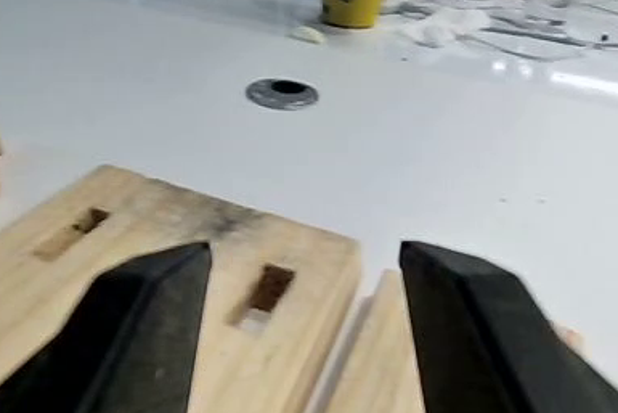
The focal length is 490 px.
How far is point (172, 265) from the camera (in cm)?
8.1
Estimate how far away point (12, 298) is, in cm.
17.2
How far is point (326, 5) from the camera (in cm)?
58.2
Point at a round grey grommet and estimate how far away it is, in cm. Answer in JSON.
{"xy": [278, 95], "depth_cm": 38.9}
